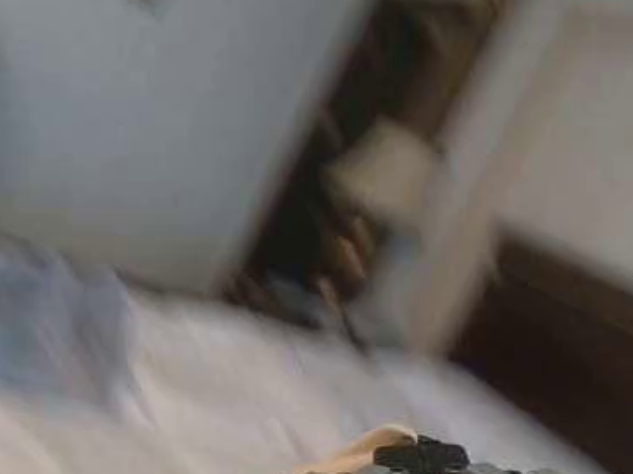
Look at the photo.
Please tell me the depth of the surface at (x=176, y=181) as seen from the camera. In centimetres, please. Return JSON. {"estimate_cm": 359}
Camera distance of the surface at (x=90, y=292), in centimetres? Return JSON. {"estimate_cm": 135}
What's the distance from my viewpoint to the surface at (x=123, y=243), in centimetres? Return JSON. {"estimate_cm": 355}
How far away does the surface at (x=157, y=269) sit from the point where this was shot, in centimetres? Return JSON. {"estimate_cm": 368}
Find the depth of the surface at (x=528, y=150). In centimetres, please. Return JSON. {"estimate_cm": 244}
For this photo, is the surface at (x=390, y=90) or the surface at (x=494, y=435) closer to the camera? Return JSON. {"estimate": "surface at (x=494, y=435)"}
how far away is the surface at (x=494, y=435) from the surface at (x=123, y=243)
In centimetres, please. Return JSON. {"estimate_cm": 242}
